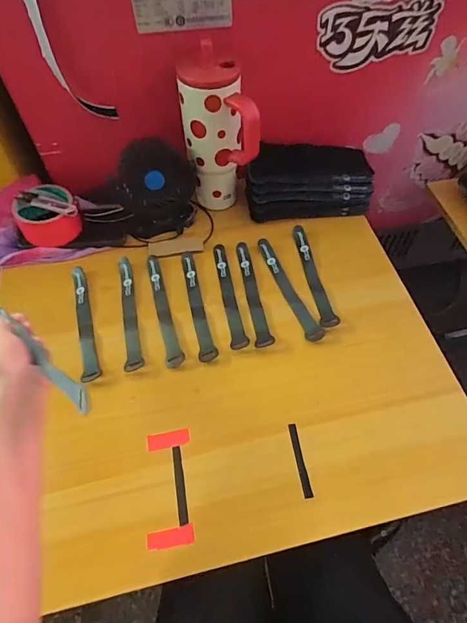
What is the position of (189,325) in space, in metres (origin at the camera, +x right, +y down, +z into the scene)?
(-0.061, 0.021, 0.558)

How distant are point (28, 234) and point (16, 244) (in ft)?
0.096

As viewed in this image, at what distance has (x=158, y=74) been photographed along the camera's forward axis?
0.588 m

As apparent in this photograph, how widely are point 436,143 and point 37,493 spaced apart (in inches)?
33.42

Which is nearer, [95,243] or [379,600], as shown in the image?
[379,600]

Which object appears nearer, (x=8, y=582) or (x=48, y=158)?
(x=8, y=582)

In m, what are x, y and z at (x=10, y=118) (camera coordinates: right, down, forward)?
(-0.331, -0.286, 0.614)

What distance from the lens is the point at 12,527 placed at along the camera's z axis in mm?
313

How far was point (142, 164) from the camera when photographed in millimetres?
594

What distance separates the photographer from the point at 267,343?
0.537m

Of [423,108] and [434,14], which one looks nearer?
[434,14]

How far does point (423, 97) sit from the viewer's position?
0.669m

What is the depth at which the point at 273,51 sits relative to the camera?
0.577 metres

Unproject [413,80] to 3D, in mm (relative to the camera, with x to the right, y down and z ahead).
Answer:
(290, -371, 643)

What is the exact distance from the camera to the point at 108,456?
47.5cm

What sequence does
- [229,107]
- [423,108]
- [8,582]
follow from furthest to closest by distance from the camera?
[423,108] → [229,107] → [8,582]

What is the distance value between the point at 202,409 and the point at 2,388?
23.9 cm

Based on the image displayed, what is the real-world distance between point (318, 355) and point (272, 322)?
0.259 ft

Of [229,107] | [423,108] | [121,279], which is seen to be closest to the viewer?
[229,107]

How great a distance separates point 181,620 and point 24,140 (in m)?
0.705

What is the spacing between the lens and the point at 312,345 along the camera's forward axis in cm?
54.6

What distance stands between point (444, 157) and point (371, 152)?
164mm

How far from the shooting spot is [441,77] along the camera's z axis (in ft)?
2.126
